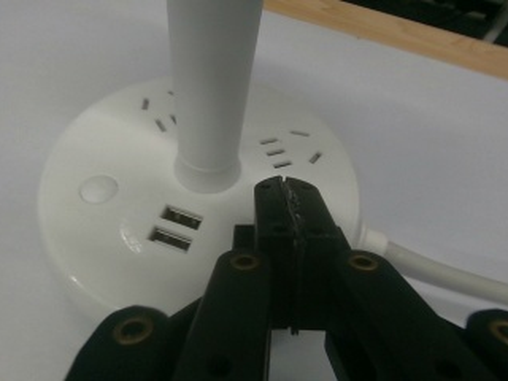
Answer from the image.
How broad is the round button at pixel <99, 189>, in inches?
0.5 inches.
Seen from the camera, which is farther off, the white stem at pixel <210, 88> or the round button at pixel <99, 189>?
The round button.
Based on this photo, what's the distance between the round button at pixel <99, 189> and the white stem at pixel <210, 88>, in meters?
0.056 meters.
